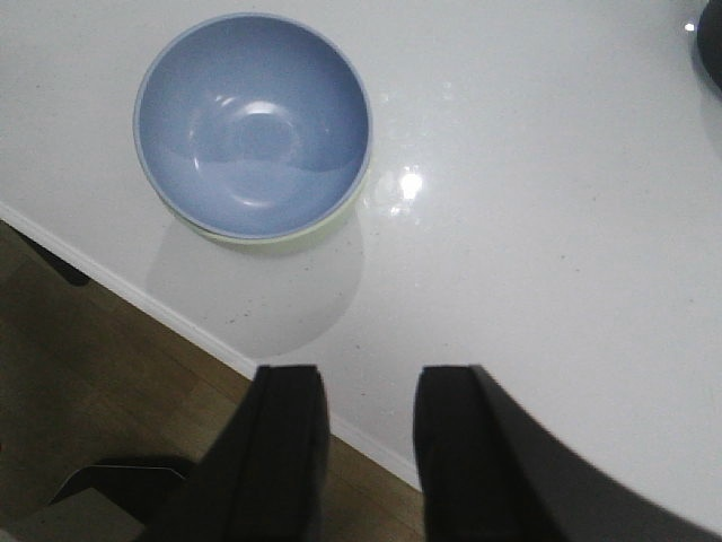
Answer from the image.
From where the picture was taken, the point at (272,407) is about 0.098 metres away.
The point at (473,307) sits 0.350 metres from the camera.
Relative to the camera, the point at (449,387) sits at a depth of 0.105 metres.
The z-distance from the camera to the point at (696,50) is 0.444 metres.
